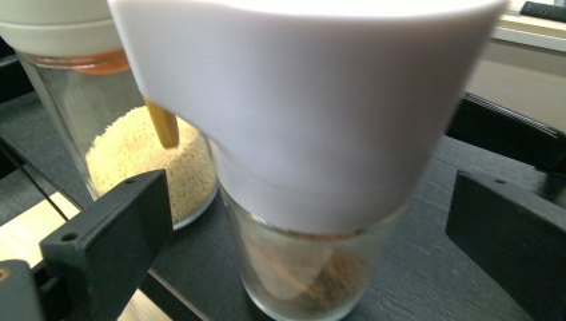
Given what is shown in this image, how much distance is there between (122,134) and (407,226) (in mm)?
162

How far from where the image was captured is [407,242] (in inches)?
6.48

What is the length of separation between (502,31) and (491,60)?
12.3 cm

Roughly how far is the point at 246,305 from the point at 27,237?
23.40 inches

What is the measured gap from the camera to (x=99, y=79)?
11.7 centimetres

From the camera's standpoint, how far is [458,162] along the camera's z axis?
21.2 cm

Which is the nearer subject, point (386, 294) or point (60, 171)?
point (386, 294)

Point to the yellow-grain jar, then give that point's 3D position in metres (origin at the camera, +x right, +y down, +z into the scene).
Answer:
(143, 157), at (-0.066, -0.002, 0.138)

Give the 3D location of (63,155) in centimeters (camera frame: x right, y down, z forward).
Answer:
(-16.2, -0.4, 21.4)

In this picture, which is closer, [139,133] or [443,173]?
[139,133]

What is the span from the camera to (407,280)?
0.490 ft

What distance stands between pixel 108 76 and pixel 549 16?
1.807m

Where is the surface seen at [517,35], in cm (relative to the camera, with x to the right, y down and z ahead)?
(97.5, -52.0, 119.1)

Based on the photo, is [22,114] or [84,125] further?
[22,114]

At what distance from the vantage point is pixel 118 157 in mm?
136

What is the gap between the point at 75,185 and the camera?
0.193m

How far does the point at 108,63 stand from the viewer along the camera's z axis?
4.49 inches

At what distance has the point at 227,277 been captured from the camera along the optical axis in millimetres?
152

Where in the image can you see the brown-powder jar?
(314, 201)
